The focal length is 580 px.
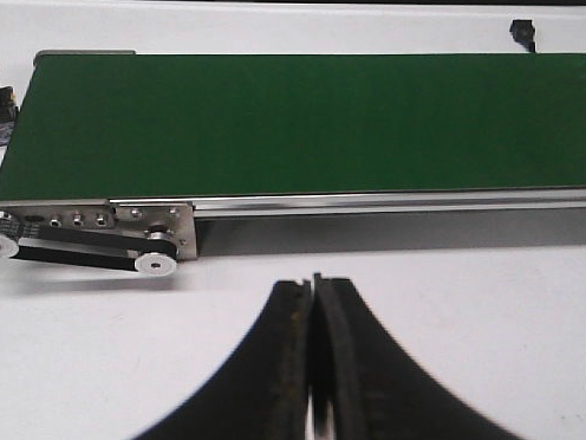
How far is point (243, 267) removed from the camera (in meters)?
0.434

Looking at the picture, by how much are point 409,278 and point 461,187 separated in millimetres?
82

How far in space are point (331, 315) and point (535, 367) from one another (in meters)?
0.342

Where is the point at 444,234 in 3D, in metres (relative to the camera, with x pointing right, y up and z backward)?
(0.121, -0.012, -0.459)

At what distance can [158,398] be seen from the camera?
0.376 meters

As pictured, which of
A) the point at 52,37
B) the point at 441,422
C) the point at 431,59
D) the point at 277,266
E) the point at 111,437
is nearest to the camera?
the point at 441,422

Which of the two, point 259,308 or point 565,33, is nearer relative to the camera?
point 259,308

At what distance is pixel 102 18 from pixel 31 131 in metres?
0.243

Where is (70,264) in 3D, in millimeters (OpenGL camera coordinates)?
(-147, -29, -393)

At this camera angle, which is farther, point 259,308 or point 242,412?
point 259,308

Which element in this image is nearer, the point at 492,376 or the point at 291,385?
the point at 291,385

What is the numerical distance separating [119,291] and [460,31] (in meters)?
0.446

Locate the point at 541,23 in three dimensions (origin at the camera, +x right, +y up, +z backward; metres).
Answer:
(0.279, 0.221, -0.635)

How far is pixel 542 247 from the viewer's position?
1.489 feet

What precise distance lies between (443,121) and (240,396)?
38.9cm

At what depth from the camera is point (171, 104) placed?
0.436m

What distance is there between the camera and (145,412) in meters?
0.371

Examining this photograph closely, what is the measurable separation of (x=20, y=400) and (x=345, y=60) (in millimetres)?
336

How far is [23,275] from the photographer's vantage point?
0.424 metres

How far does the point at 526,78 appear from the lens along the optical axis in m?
0.466

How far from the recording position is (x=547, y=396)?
0.385 metres

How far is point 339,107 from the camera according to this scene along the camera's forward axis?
0.440 meters

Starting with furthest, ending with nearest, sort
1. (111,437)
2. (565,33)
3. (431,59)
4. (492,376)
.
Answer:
(565,33) → (431,59) → (492,376) → (111,437)
